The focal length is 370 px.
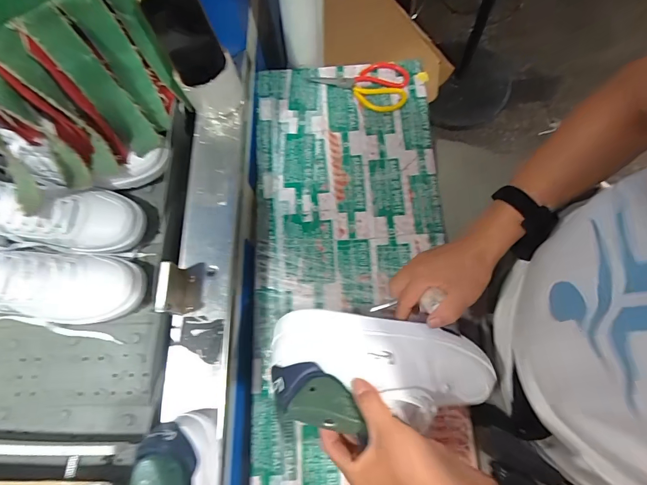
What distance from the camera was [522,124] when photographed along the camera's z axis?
56.29 inches

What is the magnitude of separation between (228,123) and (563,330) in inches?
21.29

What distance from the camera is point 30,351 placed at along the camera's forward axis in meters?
0.583

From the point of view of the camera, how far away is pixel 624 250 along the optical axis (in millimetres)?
322

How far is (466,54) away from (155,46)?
3.994ft

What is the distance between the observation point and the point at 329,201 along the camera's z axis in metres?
0.647

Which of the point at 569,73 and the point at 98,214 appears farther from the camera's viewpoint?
the point at 569,73

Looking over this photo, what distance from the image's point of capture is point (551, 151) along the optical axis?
1.456 feet

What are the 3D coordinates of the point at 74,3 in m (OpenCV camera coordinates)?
(-0.306, -0.294, 0.460)

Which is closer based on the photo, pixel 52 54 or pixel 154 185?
pixel 52 54

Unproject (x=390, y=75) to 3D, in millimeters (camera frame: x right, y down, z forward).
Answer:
(127, -317, 709)

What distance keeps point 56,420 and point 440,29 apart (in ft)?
5.391

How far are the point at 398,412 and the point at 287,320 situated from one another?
6.42 inches

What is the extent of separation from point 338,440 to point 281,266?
0.923 ft

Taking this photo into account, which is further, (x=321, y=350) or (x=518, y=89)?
(x=518, y=89)

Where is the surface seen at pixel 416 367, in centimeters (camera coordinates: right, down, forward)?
(10.9, 14.6, 43.5)

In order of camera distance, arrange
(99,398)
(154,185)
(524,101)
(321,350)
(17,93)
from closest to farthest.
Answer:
(321,350), (17,93), (99,398), (154,185), (524,101)

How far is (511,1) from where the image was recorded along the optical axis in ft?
5.000

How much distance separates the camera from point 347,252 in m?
0.620

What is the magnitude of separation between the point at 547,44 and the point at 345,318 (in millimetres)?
1726

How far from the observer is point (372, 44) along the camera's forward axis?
4.011ft

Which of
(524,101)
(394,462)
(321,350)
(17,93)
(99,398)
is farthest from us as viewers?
(524,101)

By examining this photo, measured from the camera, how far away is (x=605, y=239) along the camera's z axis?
34.7 centimetres
